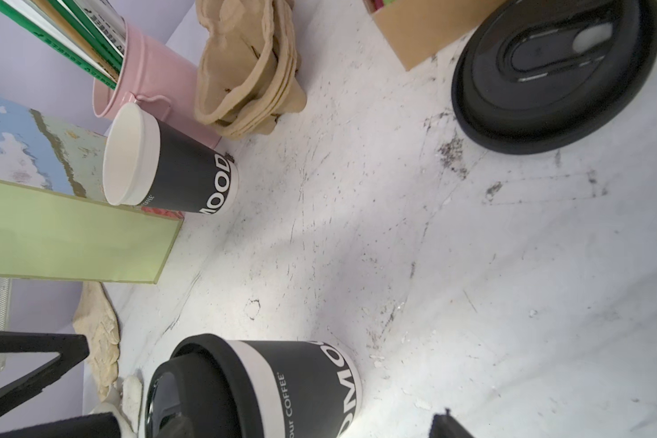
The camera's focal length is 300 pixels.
If a ripple spread out evenly in all directions from the camera, which object would it pass first, the cup or the lid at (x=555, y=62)?
the lid
With image x growing to the right, if the target is the cup and the gripper is at the lid, is the error (target x minus gripper x) negative or positive?
negative
Sweeping across the image from its right edge, which of the lid or the cup would the gripper draw level with first?
the lid
Moving the lid and the cup only sideways so that one eclipses the other as seen from the camera, which gets eclipsed, the cup or the lid?
the cup
